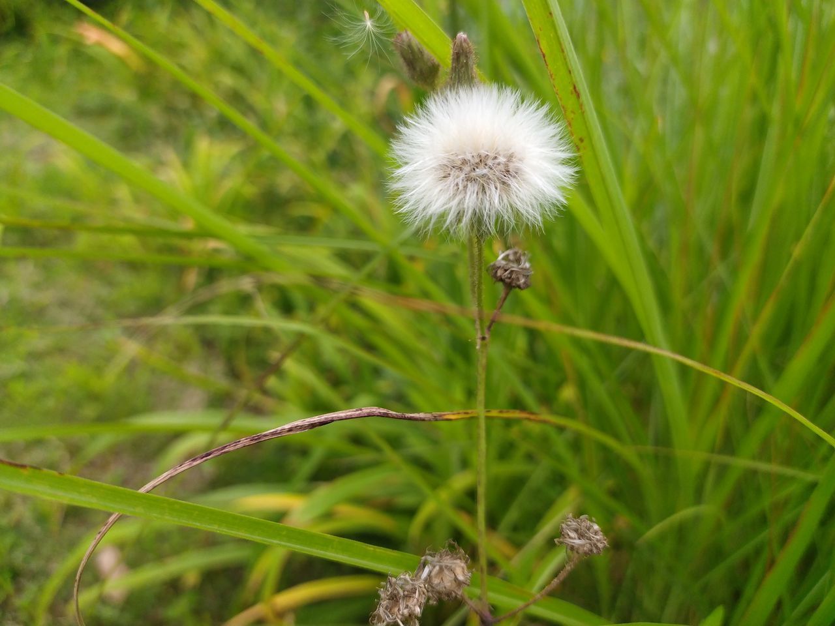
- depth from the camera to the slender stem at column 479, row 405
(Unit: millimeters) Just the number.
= 109
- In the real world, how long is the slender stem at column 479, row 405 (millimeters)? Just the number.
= 63
